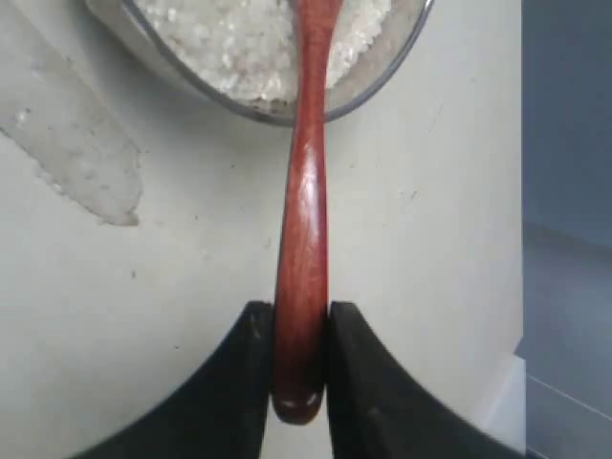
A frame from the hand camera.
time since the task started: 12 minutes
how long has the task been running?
it's been running for 12 minutes.

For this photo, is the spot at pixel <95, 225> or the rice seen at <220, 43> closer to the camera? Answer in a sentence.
Between the spot at pixel <95, 225> and the rice seen at <220, 43>, the one more in the foreground is the rice seen at <220, 43>.

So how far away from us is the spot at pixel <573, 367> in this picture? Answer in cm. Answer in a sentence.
The depth of the spot at pixel <573, 367> is 115.4 cm.

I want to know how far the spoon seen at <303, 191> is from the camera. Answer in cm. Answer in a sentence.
The spoon seen at <303, 191> is at a depth of 11.4 cm.

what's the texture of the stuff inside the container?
grainy and lumpy

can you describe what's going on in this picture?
a dark gripper is holding a glossy reddish-brown handle that reaches over a container of white, rice-like grains. a clear, long piece with a rounded end lies to the left on a pale surface, and there's a blue-grey area off to the right.

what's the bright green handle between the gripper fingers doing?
the handle isn't green, it's reddish-brown, and it's reaching over the container.

